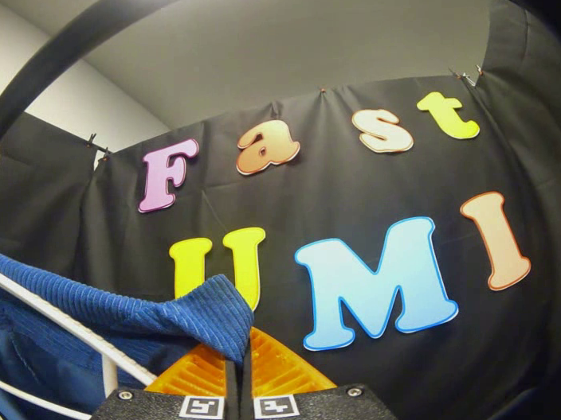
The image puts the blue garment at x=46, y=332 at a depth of 9.9 centimetres.
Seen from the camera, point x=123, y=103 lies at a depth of 184.0 centimetres.
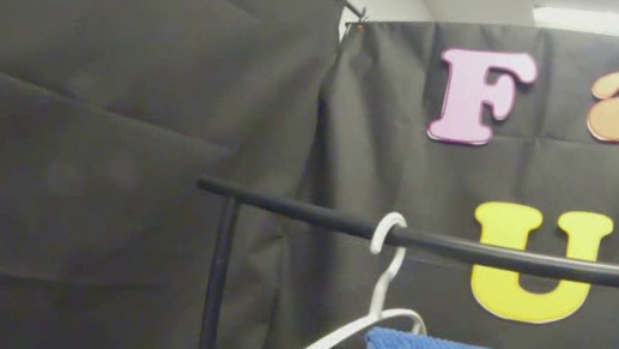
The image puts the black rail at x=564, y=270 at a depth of 20.2 centimetres.
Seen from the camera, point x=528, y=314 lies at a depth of 69.2 centimetres.
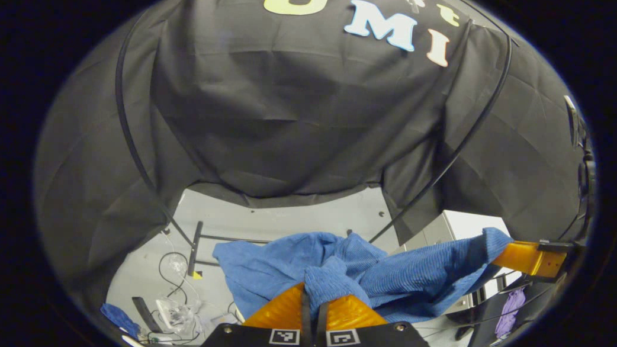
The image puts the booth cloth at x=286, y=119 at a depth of 79.9 centimetres.
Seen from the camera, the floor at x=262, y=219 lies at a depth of 101.6 centimetres.
